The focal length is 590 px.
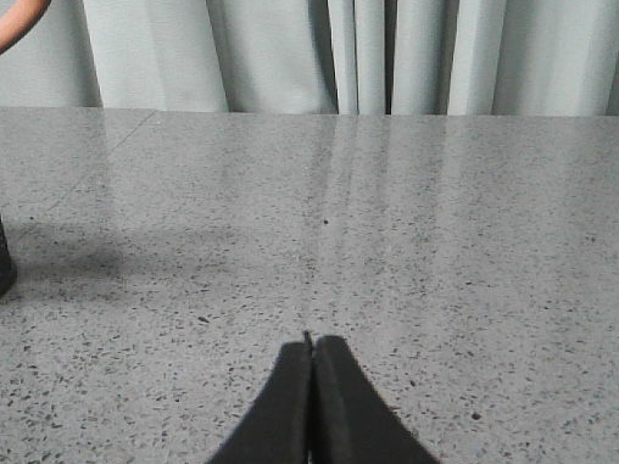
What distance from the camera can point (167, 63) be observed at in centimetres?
59.3

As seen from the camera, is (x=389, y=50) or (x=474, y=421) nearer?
(x=474, y=421)

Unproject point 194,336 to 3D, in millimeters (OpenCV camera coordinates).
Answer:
(-52, 47, 269)

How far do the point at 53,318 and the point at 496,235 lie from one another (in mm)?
247

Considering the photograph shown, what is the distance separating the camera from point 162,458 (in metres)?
0.207

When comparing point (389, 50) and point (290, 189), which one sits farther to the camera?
point (389, 50)

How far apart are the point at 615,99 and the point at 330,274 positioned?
47.3 cm

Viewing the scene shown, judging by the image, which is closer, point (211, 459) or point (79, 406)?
point (211, 459)

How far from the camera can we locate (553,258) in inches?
13.03

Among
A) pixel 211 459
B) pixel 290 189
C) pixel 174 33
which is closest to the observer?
pixel 211 459

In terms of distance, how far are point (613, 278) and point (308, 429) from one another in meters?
0.278

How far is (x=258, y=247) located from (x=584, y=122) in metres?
0.387

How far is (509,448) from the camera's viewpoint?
0.689 feet

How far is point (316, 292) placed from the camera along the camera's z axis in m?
0.301

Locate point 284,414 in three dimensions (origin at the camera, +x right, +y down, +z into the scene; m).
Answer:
(-0.004, 0.026, 0.085)

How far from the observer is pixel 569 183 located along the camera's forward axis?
0.432m

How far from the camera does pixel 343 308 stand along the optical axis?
288 millimetres

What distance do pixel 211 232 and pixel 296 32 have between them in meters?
0.326

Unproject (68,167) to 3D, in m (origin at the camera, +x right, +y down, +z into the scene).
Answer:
(-0.186, -0.050, 0.465)

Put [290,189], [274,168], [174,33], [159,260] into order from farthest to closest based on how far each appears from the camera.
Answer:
[174,33]
[274,168]
[290,189]
[159,260]

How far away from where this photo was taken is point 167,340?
0.267 meters

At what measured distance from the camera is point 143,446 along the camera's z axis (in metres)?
0.212
